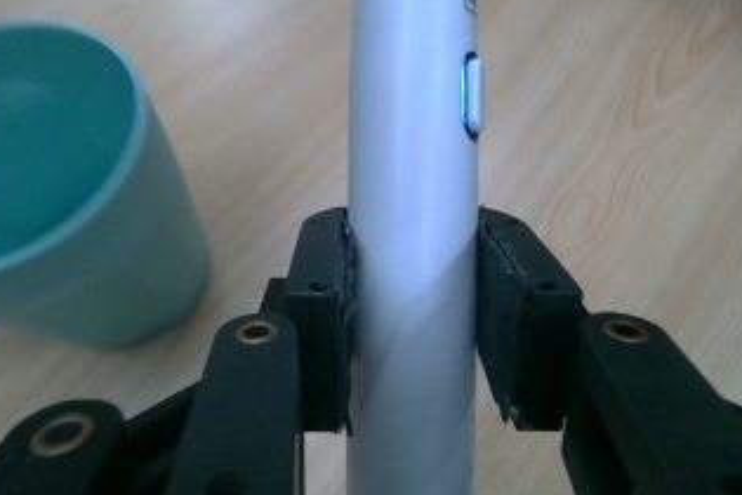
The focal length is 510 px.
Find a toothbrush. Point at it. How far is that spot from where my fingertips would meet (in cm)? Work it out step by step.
Where the fingertips would meet: at (401, 230), depth ≈ 11.2 cm
Toothbrush: at (415, 83), depth ≈ 8.9 cm
Forward = object depth - fingertip depth = 8.9 - 11.2 = -2.3 cm
Right of the fingertips ≈ 0.1 cm
Down from the fingertips ≈ -2.6 cm
Straight-line distance = √(forward² + right² + down²) = √((-2.3)² + 0.1² + (-2.6)²) = 3.5 cm
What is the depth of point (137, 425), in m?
0.064
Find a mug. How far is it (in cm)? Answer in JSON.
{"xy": [27, 225], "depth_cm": 20.5}
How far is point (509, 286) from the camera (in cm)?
7.9
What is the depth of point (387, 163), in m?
0.090
